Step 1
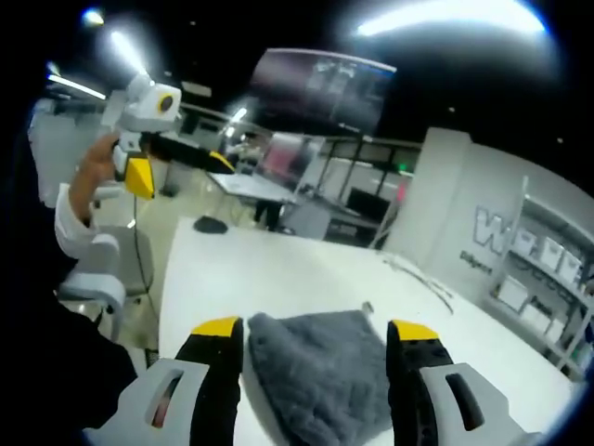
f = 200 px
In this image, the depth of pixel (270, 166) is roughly 80.8cm.
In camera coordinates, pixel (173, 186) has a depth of 299.4cm.
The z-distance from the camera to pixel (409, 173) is 367.4cm.
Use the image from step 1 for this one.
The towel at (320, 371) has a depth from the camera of 16.3cm.
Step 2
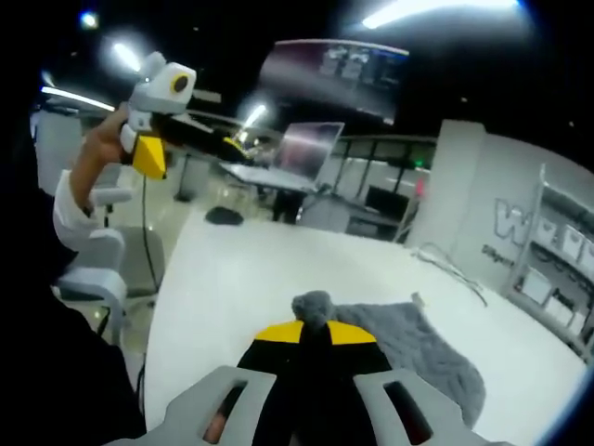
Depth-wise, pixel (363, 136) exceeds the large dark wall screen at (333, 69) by 426.1cm.
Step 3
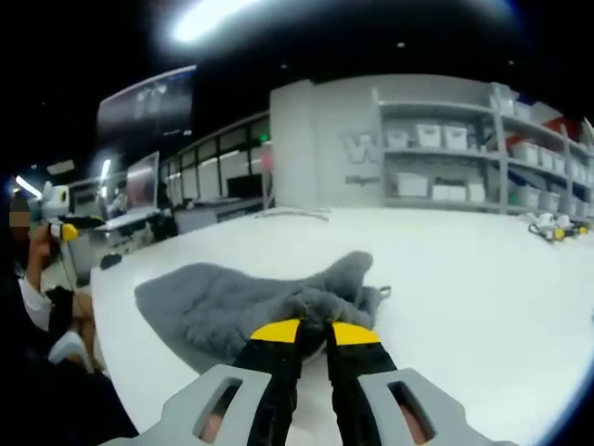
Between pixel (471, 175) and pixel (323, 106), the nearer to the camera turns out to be pixel (471, 175).
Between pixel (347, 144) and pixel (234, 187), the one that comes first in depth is pixel (347, 144).
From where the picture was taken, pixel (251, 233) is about 68.5cm away.
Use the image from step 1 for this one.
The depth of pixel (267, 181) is 77.5cm.
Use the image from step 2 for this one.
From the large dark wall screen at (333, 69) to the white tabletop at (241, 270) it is 73.2cm.
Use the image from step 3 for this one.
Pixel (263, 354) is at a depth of 7.0cm.
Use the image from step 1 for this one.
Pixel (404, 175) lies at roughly 375.7cm from the camera.
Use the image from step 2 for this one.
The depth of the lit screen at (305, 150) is 69.1cm.
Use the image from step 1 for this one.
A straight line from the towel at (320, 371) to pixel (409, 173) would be 430.7cm long.
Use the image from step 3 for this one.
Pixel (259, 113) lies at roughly 337.9cm from the camera.
